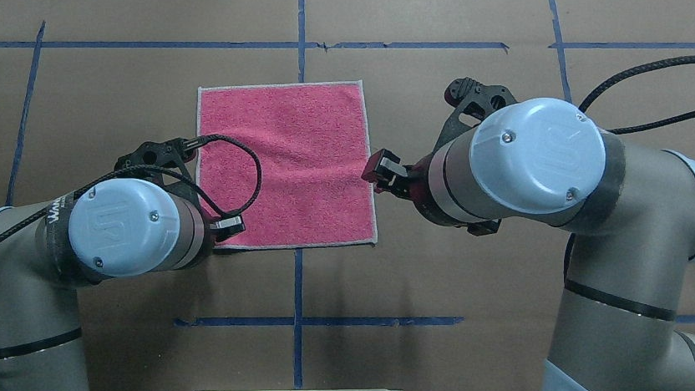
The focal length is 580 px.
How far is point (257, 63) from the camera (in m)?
0.888
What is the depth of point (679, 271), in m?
0.403
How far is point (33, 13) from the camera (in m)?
0.910
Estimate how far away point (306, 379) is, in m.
0.733
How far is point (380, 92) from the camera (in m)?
0.870
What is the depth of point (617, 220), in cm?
40.5
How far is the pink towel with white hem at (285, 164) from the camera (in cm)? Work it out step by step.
Endpoints: (283, 82), (287, 247)
True size: about 24.0 cm
Size in the image = sqrt((287 - 283)^2 + (247 - 82)^2) = 165 px
Depth = focal length * true size / size in the image = 580 * 24.0 / 165 = 84.4 cm
